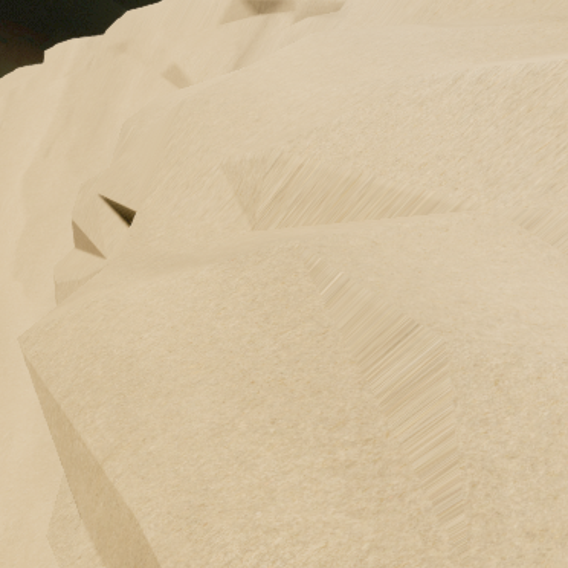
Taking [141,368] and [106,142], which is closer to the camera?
[141,368]

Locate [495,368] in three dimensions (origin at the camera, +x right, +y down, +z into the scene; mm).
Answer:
(496, 198, 1079)

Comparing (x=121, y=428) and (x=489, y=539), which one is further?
(x=121, y=428)

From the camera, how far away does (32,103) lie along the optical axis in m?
12.0

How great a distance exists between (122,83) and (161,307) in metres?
9.79

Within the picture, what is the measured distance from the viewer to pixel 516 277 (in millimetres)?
1474

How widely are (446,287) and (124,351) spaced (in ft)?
3.97

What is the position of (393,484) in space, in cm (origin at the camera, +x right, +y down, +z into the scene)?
(26, 48, 108)

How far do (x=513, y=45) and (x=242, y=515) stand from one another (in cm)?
259

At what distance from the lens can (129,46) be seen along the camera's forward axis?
10734mm

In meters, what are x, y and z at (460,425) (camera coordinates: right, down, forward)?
(0.40, 0.32, 1.04)

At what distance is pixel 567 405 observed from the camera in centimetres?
100

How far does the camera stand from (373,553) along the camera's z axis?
0.99 meters

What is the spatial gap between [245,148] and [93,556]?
210cm

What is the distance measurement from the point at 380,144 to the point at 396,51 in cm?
112

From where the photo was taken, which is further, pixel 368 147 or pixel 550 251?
pixel 368 147

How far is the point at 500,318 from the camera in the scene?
1.24 m

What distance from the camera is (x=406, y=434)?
1131mm

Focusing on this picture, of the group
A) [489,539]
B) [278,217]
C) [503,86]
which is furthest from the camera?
[278,217]

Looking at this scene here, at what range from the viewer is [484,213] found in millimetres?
1831

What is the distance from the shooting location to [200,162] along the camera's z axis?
311cm

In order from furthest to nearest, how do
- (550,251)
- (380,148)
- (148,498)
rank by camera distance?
1. (380,148)
2. (550,251)
3. (148,498)

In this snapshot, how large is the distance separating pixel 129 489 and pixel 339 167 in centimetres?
157
